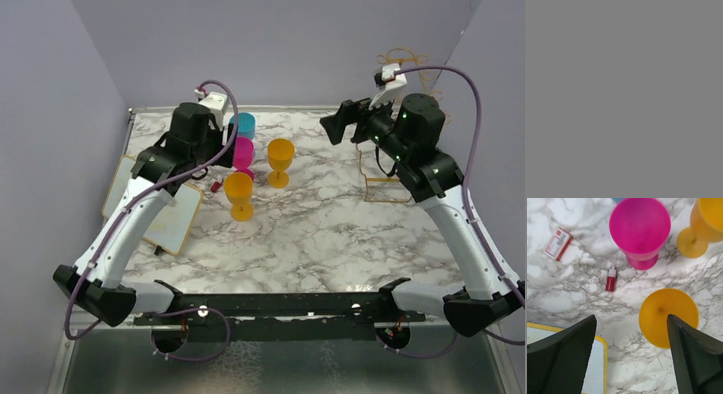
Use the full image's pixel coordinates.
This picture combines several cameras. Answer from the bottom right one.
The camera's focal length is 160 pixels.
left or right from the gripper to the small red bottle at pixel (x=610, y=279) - left
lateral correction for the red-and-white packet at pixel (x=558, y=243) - left
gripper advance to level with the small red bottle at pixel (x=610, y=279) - 18.5 centimetres
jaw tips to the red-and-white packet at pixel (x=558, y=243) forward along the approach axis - 25.6 centimetres
